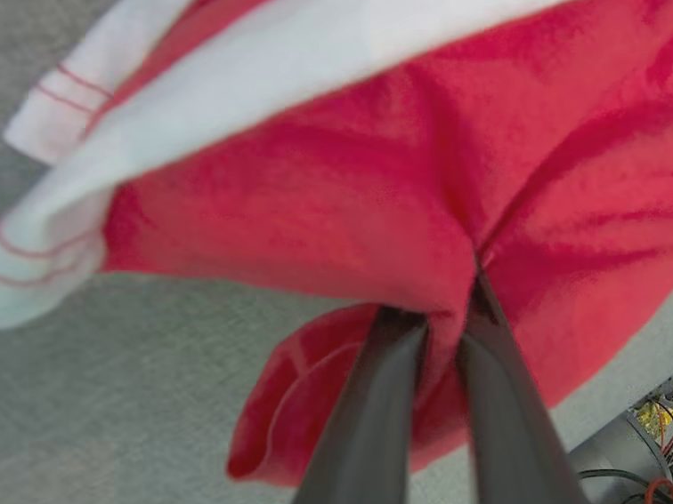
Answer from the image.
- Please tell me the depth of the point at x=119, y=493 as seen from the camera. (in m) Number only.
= 0.142
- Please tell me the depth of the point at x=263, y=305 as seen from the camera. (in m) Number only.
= 0.128
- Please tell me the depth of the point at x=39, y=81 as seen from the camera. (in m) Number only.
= 0.098
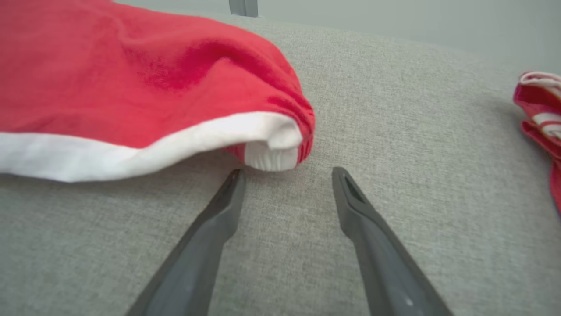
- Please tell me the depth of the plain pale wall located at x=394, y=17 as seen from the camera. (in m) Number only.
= 0.443
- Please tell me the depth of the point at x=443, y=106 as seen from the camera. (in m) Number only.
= 0.149
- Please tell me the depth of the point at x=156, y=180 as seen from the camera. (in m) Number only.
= 0.109
